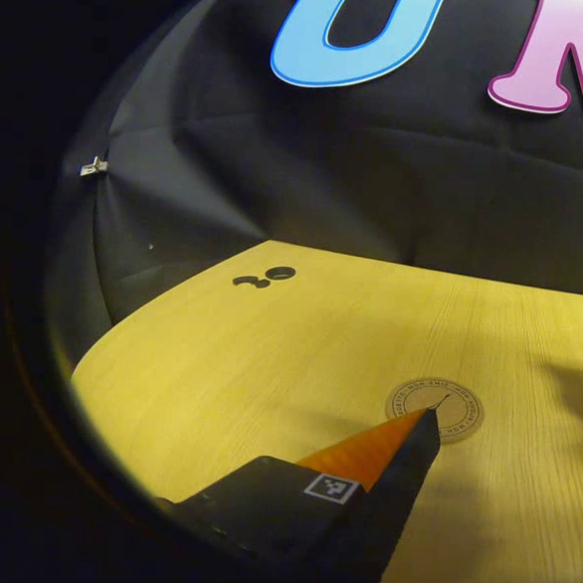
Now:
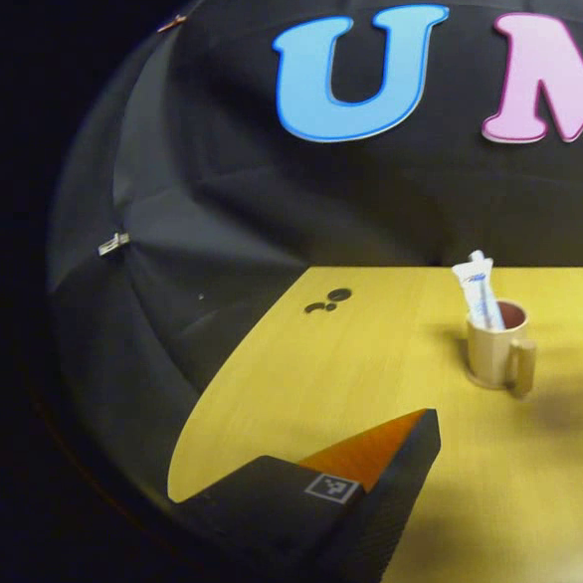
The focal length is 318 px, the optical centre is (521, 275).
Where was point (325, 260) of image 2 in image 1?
[285, 235]
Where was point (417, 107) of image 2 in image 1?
[415, 57]
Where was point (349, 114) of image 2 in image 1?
[338, 59]
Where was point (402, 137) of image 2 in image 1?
[394, 94]
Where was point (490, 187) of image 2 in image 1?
[487, 167]
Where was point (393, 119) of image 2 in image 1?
[384, 67]
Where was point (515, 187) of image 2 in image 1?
[519, 172]
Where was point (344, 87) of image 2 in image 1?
[343, 31]
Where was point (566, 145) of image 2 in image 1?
out of view
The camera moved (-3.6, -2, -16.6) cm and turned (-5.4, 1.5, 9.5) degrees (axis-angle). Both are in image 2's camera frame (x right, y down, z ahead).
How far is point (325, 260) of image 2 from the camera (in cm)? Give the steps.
In image 1: (285, 235)
Lens distortion: too large to triangulate
Estimated depth ≈ 63.5 cm
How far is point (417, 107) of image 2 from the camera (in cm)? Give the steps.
In image 1: (415, 57)
Lens distortion: too large to triangulate
Estimated depth ≈ 47.2 cm
